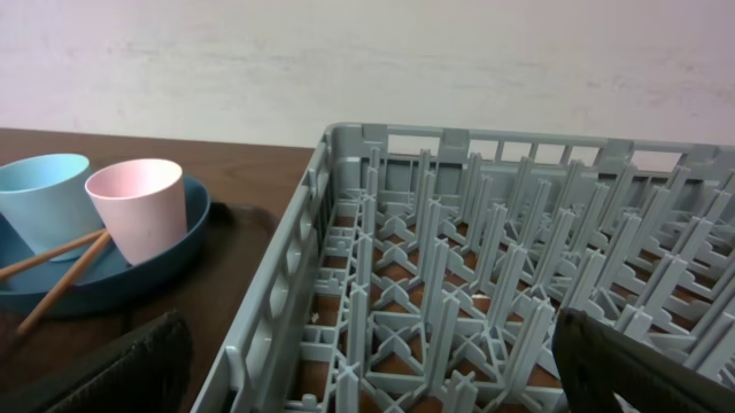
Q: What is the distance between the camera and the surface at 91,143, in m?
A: 0.608 m
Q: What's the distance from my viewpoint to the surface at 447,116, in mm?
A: 578 mm
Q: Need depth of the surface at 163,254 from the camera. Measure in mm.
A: 301 mm
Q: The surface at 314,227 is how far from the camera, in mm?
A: 327 mm
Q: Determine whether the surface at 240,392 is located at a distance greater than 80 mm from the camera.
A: Yep
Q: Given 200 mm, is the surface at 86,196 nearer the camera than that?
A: Nope
